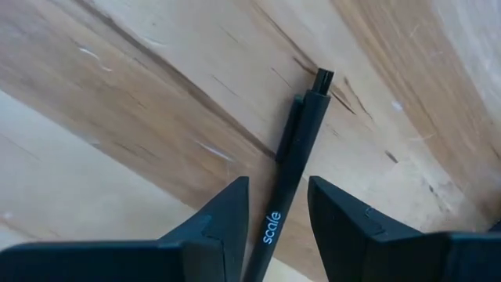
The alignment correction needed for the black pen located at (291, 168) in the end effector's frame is 0.5 centimetres to the right and 0.6 centimetres up.
